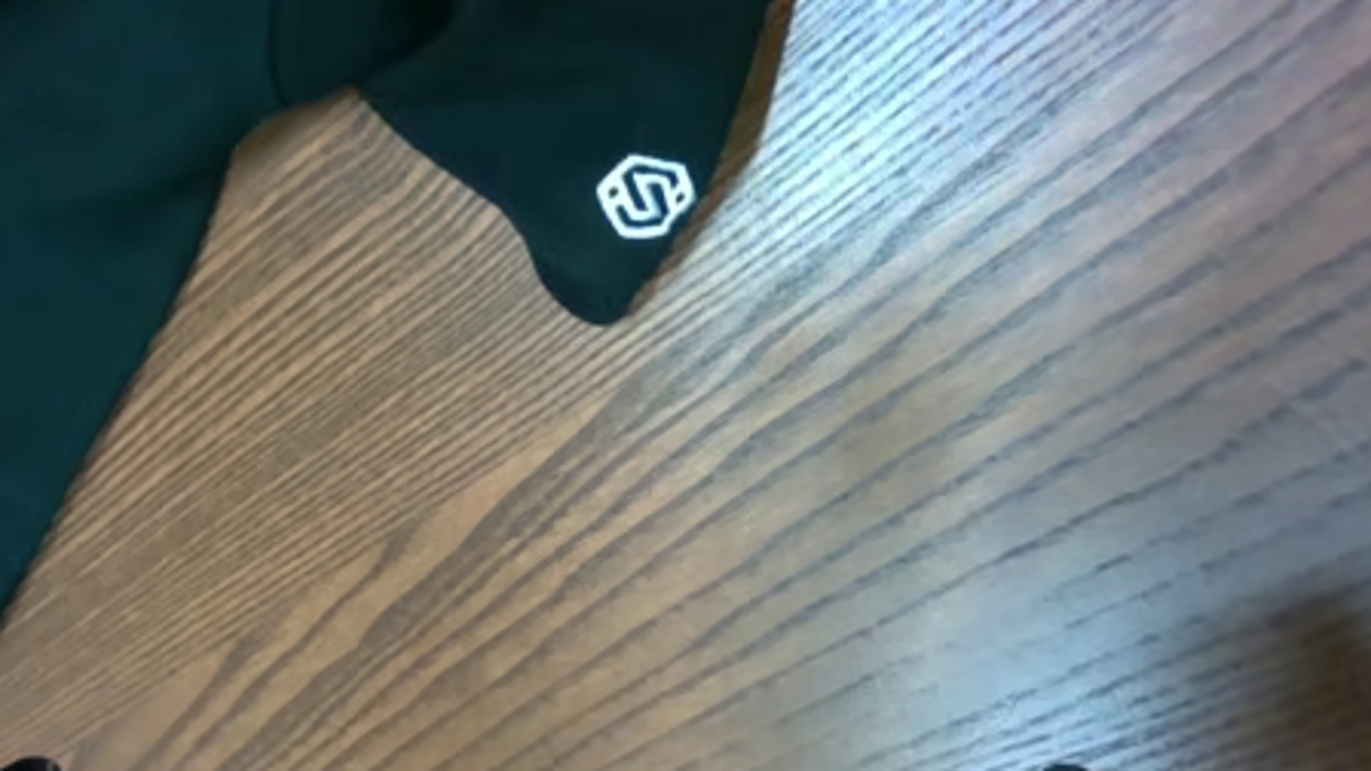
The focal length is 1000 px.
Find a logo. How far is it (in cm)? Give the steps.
Position in the image: (647, 194)
Endpoints: (613, 227), (678, 163)
Size in pixels = √((678 − 613)² + (227 − 163)²) = 91 px
True size ≈ 1.7 cm
Depth = focal length × true size ÷ size in pixels = 1000 × 1.7 ÷ 91 = 18.7 cm
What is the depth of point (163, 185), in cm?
26.1
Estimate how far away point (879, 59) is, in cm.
19.2
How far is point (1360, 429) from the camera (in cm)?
17.4
